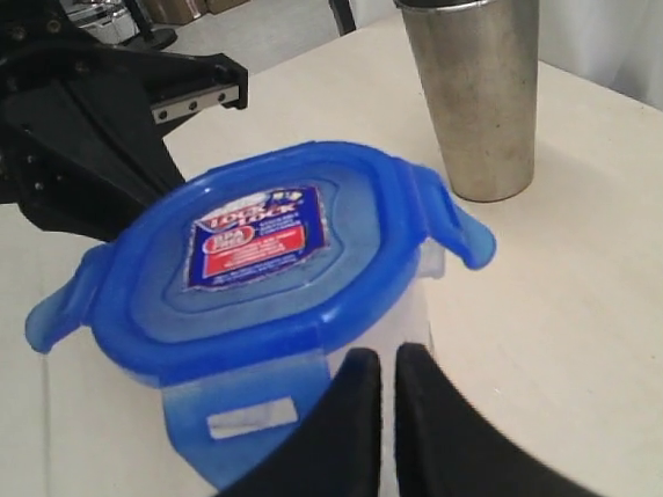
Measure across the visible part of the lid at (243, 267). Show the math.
Actual span ≈ 12.4 cm
Edge pixels: (27, 328), (458, 208)
Span in pixels = √((458 - 27)² + (328 - 208)²) = 447 px
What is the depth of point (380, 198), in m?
0.15
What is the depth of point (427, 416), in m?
0.09
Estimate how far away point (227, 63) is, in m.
0.27
